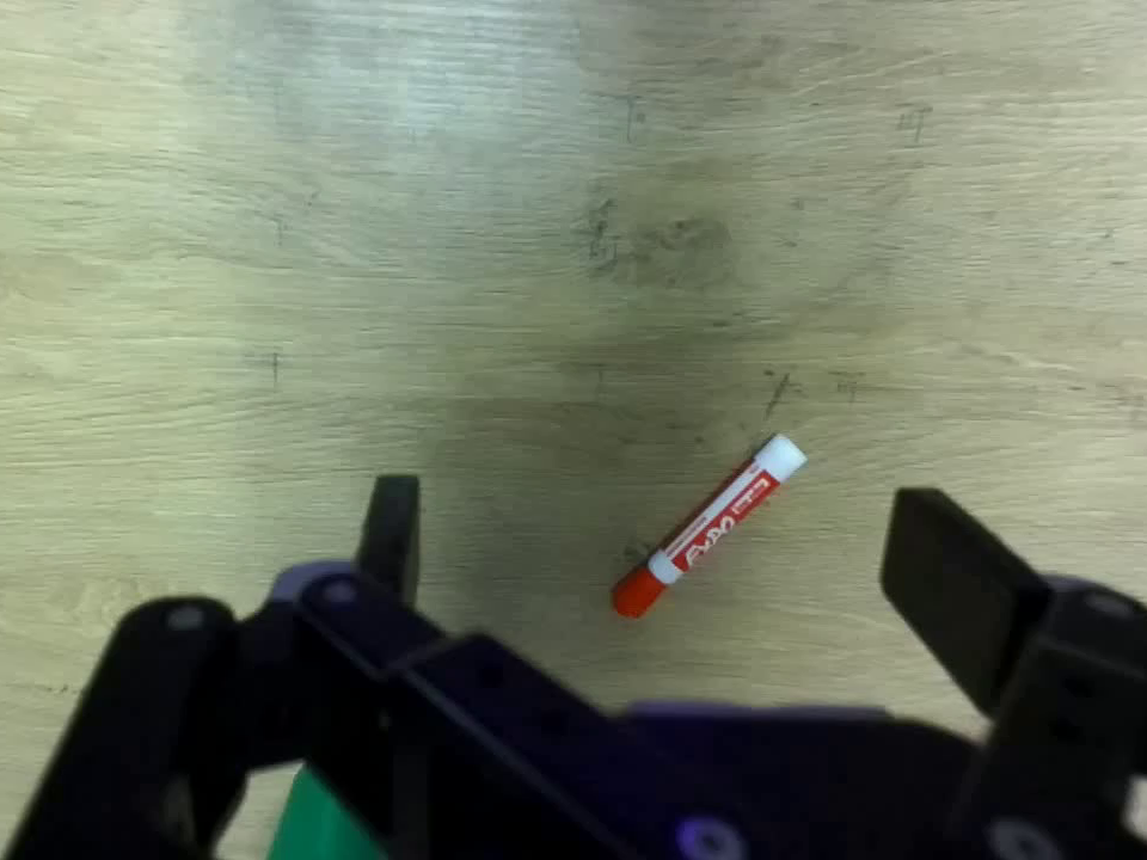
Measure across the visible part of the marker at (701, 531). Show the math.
Real span: about 12.3 cm
Edges: (616, 613), (794, 443)
Span in pixels = sqrt((794 - 616)^2 + (613 - 443)^2) = 246 px
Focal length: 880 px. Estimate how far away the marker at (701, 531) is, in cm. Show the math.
Distance from the camera = focal length * real span / span in pixels = 880 * 12.3 / 246 = 44.0 cm
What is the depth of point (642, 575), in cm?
44.7
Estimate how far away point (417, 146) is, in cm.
37.7
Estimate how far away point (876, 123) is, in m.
0.38
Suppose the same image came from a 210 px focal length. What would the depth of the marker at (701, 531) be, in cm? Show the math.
Distance from the camera = focal length * real span / span in pixels = 210 * 12.3 / 246 = 10.5 cm
